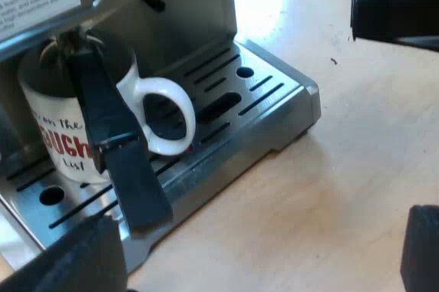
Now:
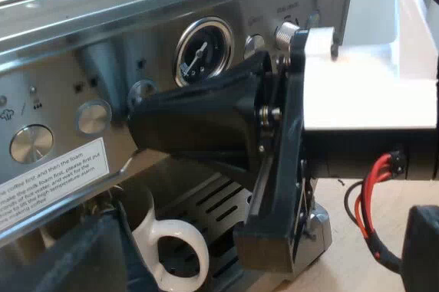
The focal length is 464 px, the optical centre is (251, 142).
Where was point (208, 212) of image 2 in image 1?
[196, 83]
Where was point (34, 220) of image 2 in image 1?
[1, 49]
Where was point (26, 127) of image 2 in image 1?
out of view
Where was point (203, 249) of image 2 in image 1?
[189, 108]
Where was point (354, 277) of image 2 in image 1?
[341, 149]
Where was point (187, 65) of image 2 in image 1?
out of view
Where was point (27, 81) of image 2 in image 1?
out of view
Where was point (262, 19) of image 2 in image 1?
out of view
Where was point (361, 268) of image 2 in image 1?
[348, 141]
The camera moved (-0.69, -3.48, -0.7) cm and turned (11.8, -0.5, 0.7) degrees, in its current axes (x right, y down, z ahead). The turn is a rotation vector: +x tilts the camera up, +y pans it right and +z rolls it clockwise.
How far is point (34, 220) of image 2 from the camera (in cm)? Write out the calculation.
Match in image 1: (1, 49)
Lens distortion: small
With the camera's turn undone = (1, 49) rotated by (-11.8, 0.5, -0.7) degrees = (10, 149)
Disparity in y = 149 − 220 = -71 px
Pixels from centre = 149 − 142 = 7 px
Depth = (focal length × move down − pixels from centre × move ahead) ÷ disparity = (464 × (-3.48) − 7 × (-0.7)) ÷ (-71) = (-1614.72 − (-4.9)) ÷ (-71) = -1609.82 ÷ (-71) = 22.7 cm
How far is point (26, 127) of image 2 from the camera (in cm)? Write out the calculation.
Match in image 1: out of view, so can't triangulate
Estimated depth ≈ 20.1 cm
